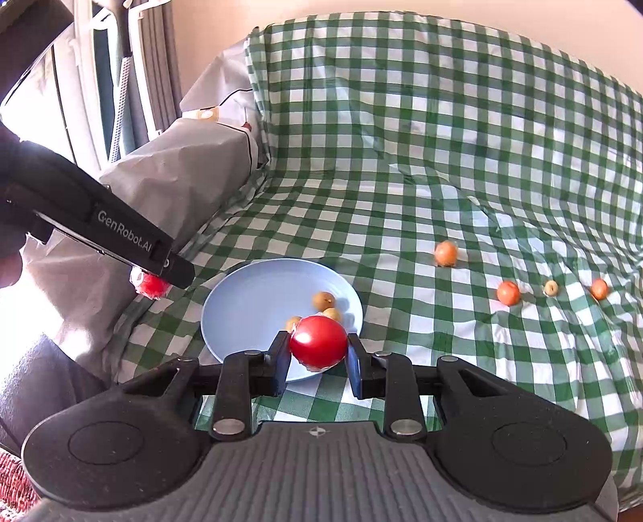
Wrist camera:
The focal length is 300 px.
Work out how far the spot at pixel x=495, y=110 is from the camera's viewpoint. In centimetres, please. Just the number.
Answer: 52.5
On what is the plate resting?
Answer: On a checked cloth
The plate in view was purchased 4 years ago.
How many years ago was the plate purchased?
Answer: The plate was purchased 4 years ago.
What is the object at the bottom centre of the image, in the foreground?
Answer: A robotic gripper
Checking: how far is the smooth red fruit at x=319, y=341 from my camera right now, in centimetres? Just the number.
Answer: 12.5
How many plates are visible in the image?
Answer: One
